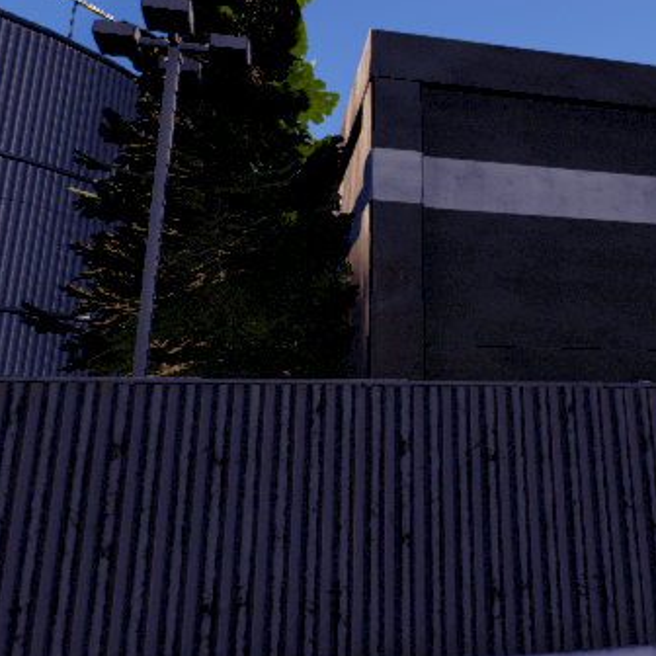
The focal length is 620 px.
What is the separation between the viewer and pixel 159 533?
5.77 meters

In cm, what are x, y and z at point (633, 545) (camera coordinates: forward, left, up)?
(610, -299, -208)

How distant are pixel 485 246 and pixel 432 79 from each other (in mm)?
3398

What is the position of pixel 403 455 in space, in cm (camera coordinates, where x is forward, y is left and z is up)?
(600, -74, -116)

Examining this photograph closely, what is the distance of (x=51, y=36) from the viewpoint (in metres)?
13.9

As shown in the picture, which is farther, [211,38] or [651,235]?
[651,235]

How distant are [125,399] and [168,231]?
271 inches

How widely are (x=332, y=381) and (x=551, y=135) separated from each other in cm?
844

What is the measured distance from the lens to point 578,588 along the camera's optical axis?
6.00m

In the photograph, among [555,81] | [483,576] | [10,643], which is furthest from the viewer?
[555,81]

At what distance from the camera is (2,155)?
43.2 feet

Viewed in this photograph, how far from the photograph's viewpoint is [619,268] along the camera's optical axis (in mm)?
11538

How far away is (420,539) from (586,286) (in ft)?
24.0

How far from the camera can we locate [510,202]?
11464 millimetres

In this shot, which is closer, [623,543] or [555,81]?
[623,543]

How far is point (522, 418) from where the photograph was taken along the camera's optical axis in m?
6.15

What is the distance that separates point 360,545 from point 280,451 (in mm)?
1095

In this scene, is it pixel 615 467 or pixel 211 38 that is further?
pixel 211 38

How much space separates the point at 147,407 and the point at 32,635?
186 cm

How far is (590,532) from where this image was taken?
240 inches

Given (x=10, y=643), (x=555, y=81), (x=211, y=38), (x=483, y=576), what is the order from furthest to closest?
(x=555, y=81) > (x=211, y=38) > (x=483, y=576) > (x=10, y=643)

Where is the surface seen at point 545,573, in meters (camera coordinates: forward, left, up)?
(6.00, -2.06, -2.25)

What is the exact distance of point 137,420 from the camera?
19.2ft
